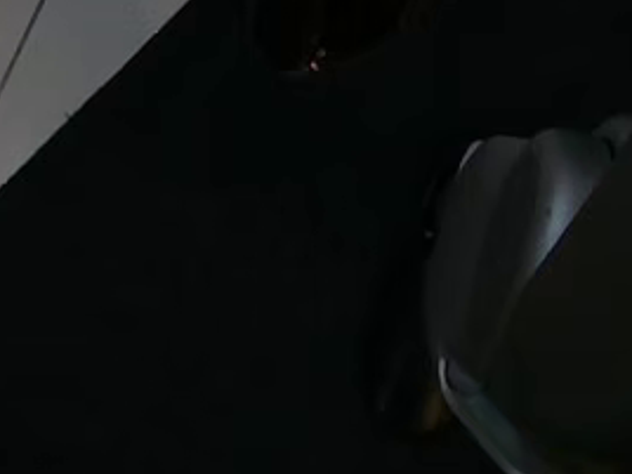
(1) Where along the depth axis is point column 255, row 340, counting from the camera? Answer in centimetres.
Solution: 57.7cm
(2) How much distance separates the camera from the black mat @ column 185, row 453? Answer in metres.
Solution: 0.563m
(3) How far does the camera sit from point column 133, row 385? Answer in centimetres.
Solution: 57.2cm
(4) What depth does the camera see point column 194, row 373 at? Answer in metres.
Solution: 0.573m
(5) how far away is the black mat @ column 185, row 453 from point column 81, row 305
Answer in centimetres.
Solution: 11.2cm
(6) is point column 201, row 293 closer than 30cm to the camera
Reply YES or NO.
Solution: NO
